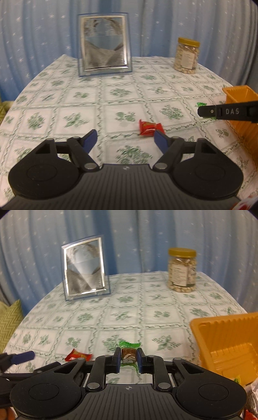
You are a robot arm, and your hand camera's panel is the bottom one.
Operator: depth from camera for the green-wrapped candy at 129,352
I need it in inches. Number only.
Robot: 5.2
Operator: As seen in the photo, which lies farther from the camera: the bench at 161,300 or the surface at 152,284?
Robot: surface at 152,284
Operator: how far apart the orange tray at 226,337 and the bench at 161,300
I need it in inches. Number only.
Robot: 8.1
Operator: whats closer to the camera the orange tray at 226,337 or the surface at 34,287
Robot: orange tray at 226,337
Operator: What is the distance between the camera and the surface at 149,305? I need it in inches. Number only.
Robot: 12.6
